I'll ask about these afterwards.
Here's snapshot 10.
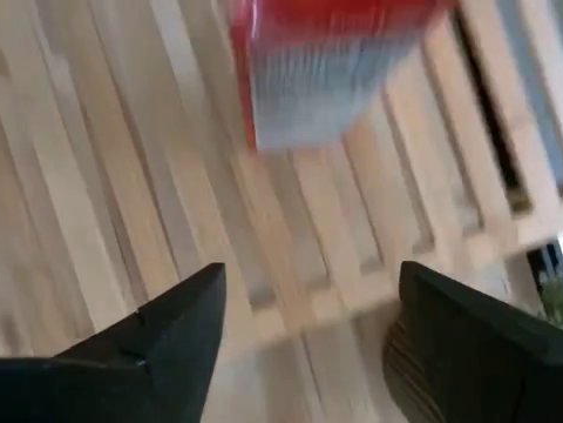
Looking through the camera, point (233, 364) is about 18.4 centimeters away.
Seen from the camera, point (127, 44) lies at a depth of 17.5 centimeters.
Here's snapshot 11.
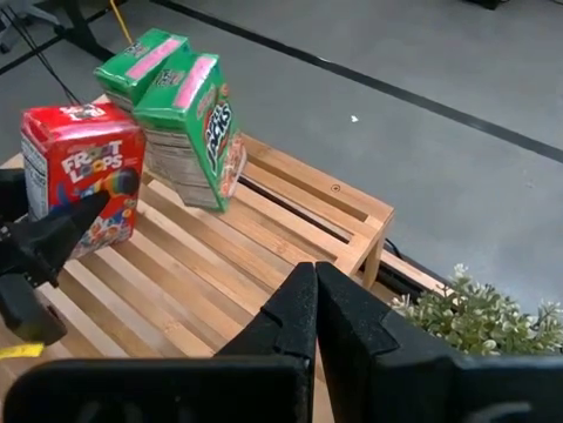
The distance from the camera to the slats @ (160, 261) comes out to 34.0 centimeters.
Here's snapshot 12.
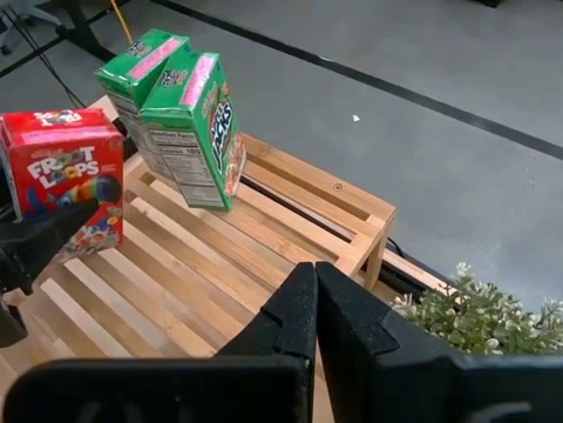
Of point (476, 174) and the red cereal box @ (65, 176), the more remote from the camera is point (476, 174).
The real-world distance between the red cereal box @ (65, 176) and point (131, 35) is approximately 269.0 centimeters.
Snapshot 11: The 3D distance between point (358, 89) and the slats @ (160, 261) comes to 188.1 centimeters.
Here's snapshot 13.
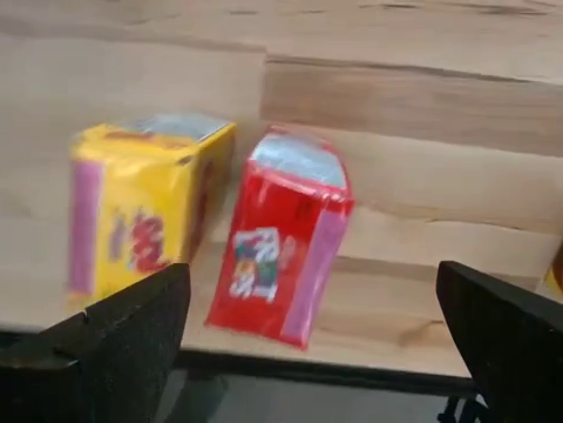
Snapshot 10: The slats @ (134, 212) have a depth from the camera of 17.3 centimeters.
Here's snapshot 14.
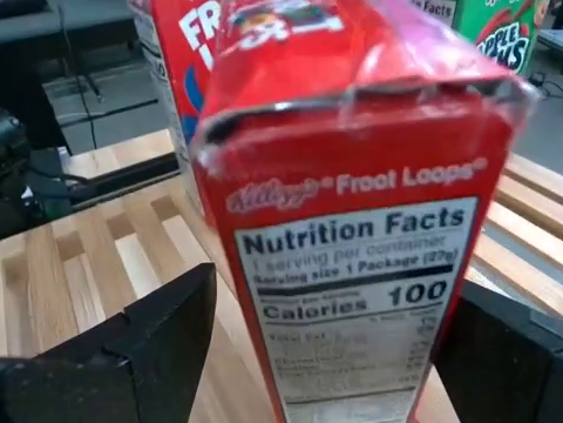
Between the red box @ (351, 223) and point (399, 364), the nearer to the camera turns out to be the red box @ (351, 223).
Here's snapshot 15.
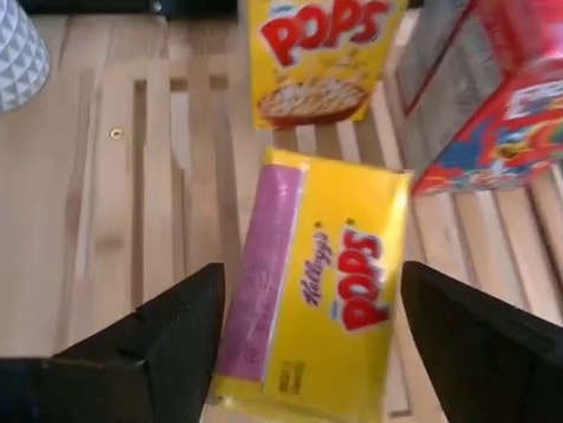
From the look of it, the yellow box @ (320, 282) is 9.9 centimeters from the camera.
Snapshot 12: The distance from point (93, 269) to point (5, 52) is 296.0 centimeters.
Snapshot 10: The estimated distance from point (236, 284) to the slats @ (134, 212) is 5.7 centimeters.
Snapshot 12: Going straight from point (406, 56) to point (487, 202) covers 101.9 centimeters.
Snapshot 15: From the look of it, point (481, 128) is 16.6 centimeters from the camera.
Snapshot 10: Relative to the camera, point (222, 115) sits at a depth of 17.8 centimeters.
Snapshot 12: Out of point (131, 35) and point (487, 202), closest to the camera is point (487, 202).
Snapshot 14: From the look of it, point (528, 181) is 22.7 centimeters from the camera.
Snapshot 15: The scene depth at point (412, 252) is 22.6 centimeters.
